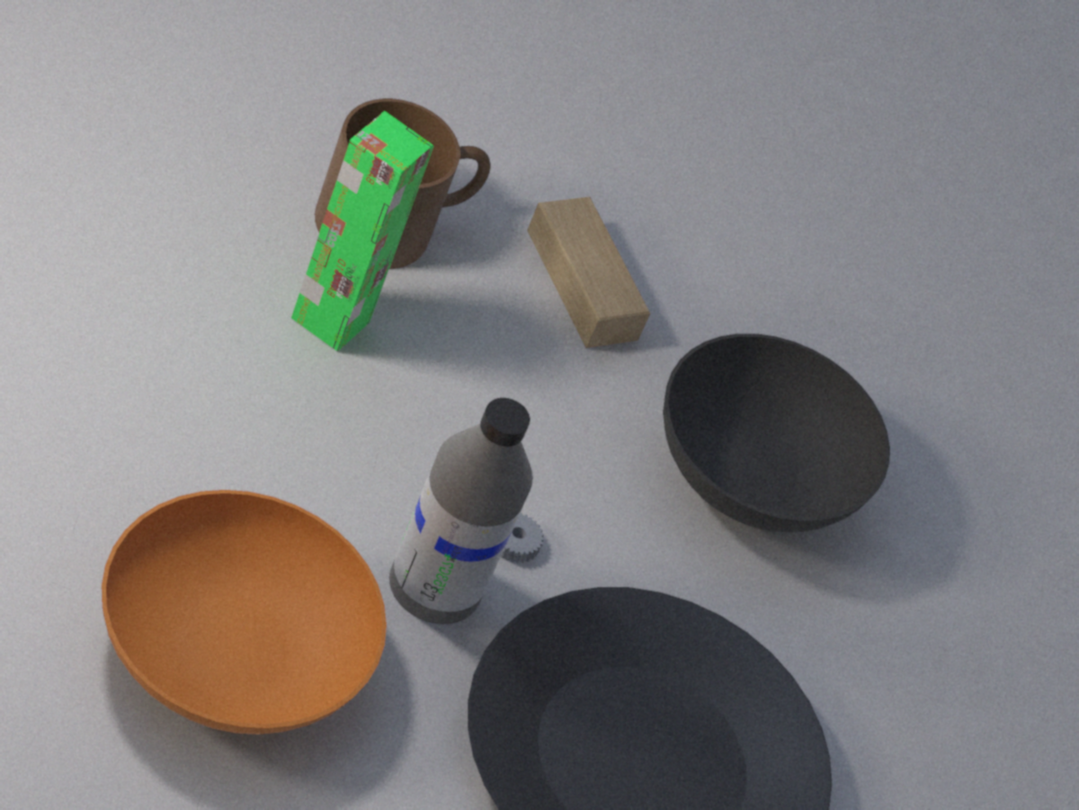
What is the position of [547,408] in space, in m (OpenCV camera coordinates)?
(0.006, 0.002, 2.296)

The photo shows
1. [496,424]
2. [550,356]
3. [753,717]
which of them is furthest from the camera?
[550,356]

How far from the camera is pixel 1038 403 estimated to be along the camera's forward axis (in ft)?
8.00

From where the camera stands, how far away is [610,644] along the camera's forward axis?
2164 millimetres

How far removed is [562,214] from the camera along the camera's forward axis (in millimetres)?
2376

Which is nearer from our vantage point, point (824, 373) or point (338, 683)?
point (338, 683)

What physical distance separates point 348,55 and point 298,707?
2.053 feet

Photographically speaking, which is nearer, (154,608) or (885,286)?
(154,608)

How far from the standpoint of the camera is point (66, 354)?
2.20 meters

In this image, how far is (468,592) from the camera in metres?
2.12

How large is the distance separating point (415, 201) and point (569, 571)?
0.29 meters

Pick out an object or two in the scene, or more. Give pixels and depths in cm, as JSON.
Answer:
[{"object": "block", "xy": [588, 272], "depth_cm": 234.6}, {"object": "gear", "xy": [525, 542], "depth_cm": 219.7}]

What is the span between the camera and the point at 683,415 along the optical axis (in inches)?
90.63

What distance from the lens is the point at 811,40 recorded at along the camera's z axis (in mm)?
2636

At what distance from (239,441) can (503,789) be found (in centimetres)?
32.4

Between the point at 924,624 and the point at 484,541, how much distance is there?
369 millimetres

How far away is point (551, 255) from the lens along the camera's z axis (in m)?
2.37

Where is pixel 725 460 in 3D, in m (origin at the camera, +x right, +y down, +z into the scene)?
(0.135, 0.040, 2.307)
